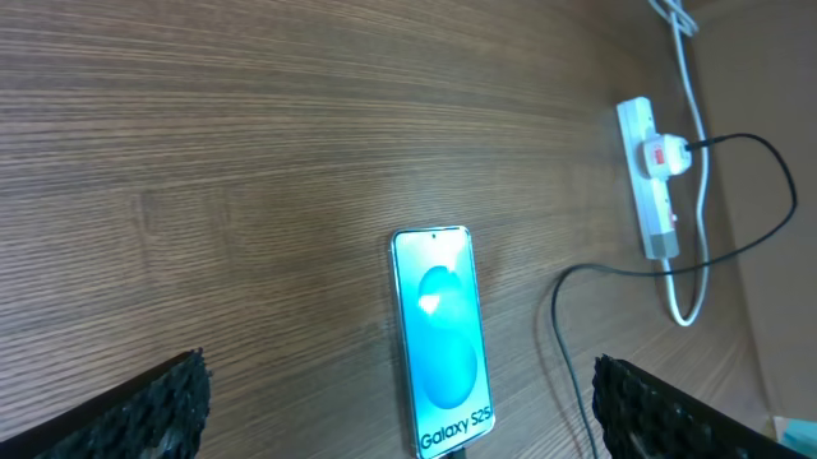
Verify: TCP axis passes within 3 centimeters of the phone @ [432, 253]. no
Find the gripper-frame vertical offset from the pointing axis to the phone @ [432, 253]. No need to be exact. down by 6 centimeters
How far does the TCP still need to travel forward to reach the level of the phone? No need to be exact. approx. 17 centimeters
